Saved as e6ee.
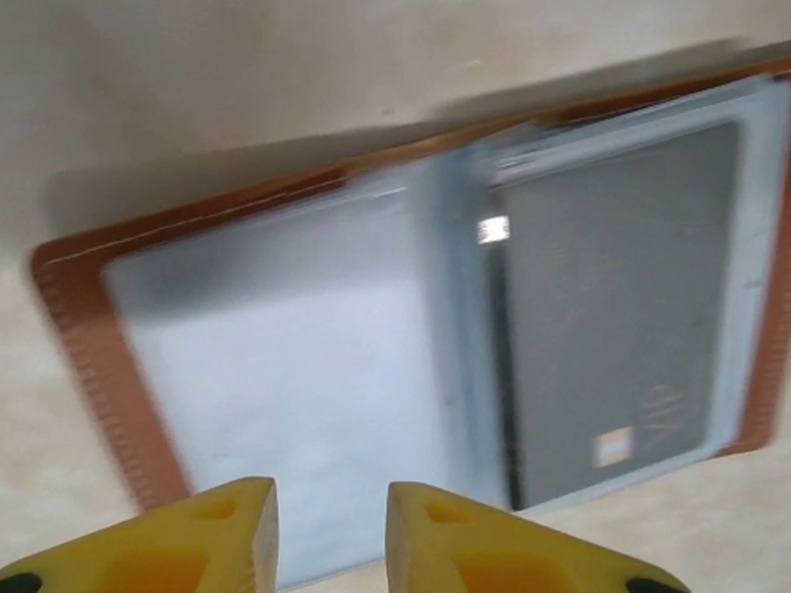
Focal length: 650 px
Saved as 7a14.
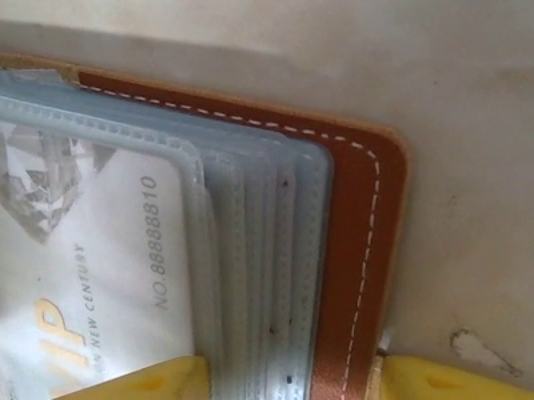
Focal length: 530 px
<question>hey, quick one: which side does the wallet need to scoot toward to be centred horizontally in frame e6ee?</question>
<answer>left</answer>
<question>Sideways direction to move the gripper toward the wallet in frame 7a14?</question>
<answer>right</answer>
